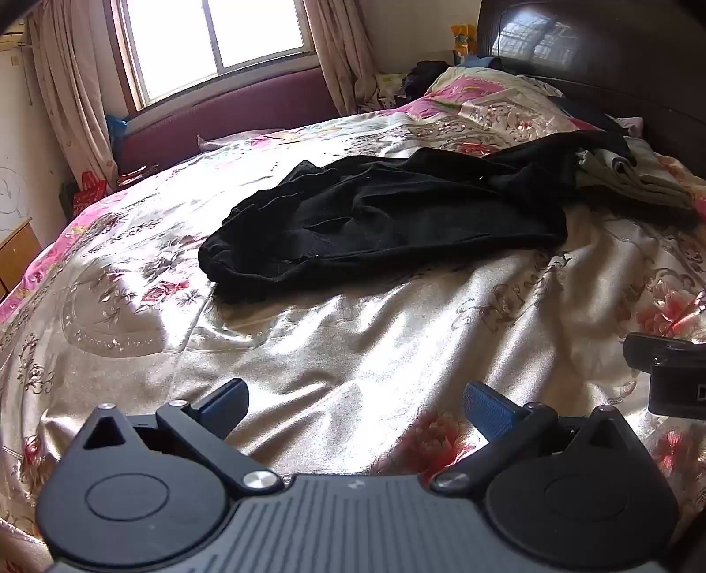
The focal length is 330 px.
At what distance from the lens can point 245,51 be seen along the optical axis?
175.1 centimetres

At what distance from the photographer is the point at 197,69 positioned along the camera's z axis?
175.1cm

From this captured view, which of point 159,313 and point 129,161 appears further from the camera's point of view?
point 129,161

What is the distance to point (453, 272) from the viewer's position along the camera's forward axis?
30.5 centimetres

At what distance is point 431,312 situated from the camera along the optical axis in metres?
0.27

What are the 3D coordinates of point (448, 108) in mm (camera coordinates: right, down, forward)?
(275, -582, 814)

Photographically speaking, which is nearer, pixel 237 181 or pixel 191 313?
pixel 191 313

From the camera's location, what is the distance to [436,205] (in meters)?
0.41

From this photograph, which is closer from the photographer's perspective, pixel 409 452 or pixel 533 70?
pixel 409 452

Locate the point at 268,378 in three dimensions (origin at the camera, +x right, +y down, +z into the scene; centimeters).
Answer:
(-6.7, 5.5, 24.3)

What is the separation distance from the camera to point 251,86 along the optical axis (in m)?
1.74

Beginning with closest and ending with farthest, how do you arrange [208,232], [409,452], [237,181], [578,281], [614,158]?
[409,452], [578,281], [614,158], [208,232], [237,181]

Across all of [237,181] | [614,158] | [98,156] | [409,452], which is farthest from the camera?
[98,156]

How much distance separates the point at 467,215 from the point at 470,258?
3.69 inches

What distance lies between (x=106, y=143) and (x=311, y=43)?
160.7 cm

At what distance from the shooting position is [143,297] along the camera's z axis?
36.3 centimetres

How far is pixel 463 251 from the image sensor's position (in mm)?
321

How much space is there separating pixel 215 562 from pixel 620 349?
29.2 cm

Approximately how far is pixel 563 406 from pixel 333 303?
0.21m

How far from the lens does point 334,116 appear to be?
1922mm

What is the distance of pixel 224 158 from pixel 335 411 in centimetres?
107.8

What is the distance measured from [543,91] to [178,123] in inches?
83.24

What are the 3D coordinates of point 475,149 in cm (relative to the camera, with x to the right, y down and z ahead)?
(26.6, -34.6, 63.1)
